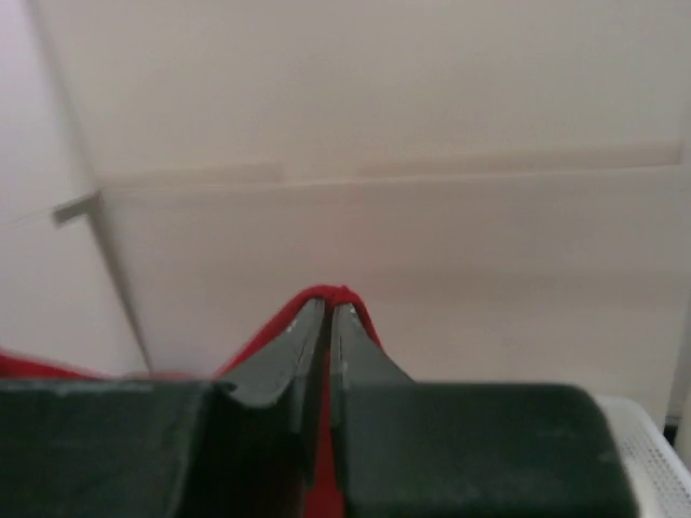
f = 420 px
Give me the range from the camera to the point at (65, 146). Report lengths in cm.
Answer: Around 86.6 cm.
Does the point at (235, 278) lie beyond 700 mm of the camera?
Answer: Yes
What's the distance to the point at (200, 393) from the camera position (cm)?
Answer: Its depth is about 3.9 cm.
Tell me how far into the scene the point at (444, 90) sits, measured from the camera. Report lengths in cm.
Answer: I'd say 68.8 cm.
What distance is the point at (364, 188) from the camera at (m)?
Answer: The camera is 0.788 m from the point at (364, 188).
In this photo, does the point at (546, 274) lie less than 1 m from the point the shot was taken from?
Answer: Yes
